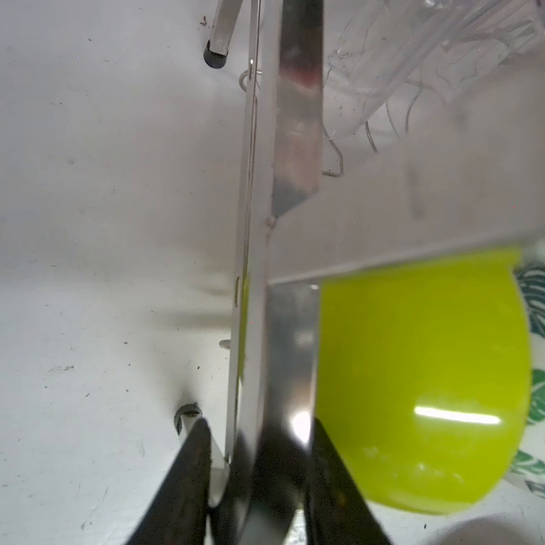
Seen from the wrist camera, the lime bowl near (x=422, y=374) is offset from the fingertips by 4.7 cm right.
